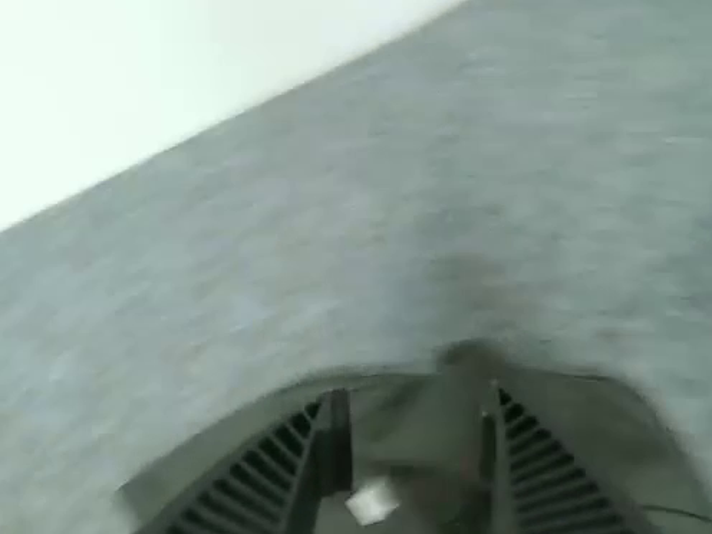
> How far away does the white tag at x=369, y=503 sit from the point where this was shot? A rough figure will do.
about 331 mm
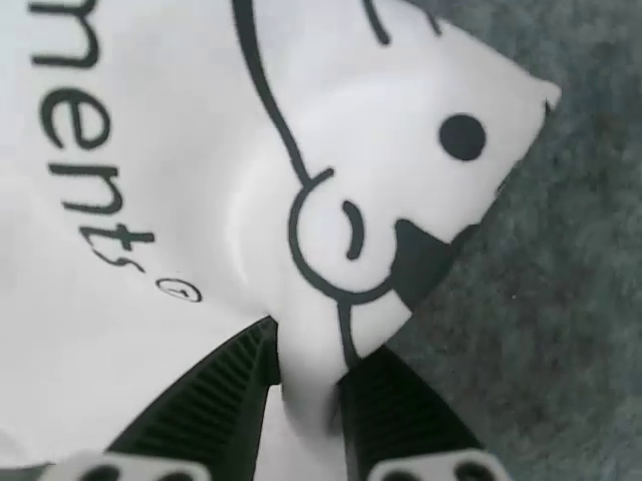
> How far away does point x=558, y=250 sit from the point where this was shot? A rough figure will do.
about 154 mm
